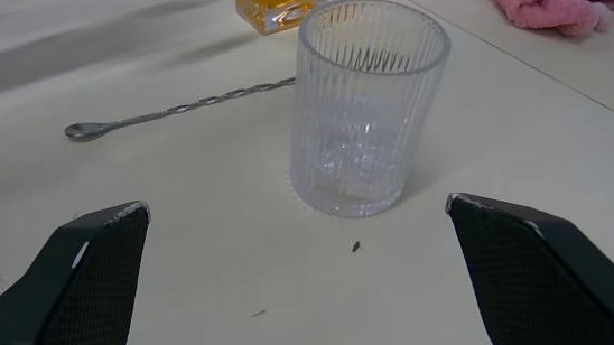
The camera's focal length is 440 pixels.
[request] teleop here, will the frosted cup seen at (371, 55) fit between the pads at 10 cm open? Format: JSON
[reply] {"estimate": true}
